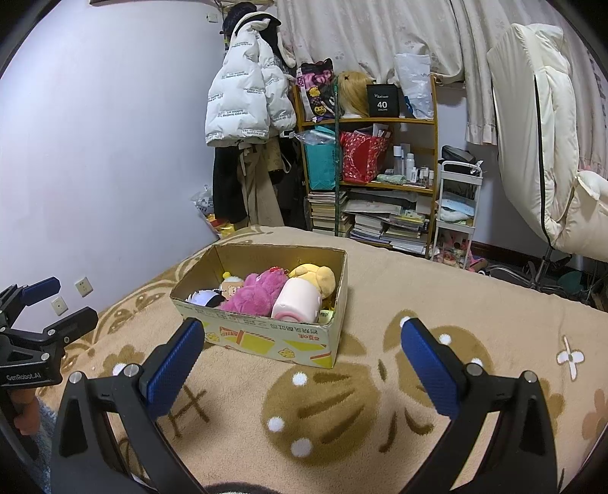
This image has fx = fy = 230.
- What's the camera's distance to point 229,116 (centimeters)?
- 86.0 cm.
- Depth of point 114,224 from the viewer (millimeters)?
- 957 mm.
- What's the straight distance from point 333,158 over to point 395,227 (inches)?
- 18.4 in.
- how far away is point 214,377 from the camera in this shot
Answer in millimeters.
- 302 mm.
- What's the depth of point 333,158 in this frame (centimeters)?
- 106.3 cm.
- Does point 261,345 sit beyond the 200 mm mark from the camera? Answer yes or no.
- Yes.
